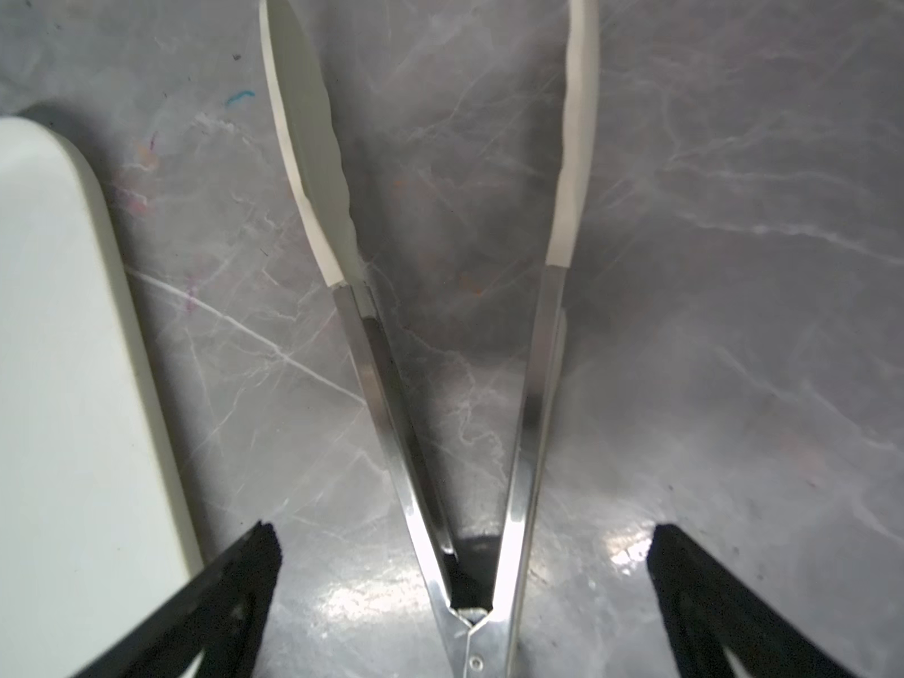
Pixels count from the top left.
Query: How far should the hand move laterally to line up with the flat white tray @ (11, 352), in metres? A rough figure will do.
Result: 0.20 metres to the left
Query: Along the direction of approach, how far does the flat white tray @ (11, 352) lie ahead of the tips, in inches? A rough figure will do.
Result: ~3 inches
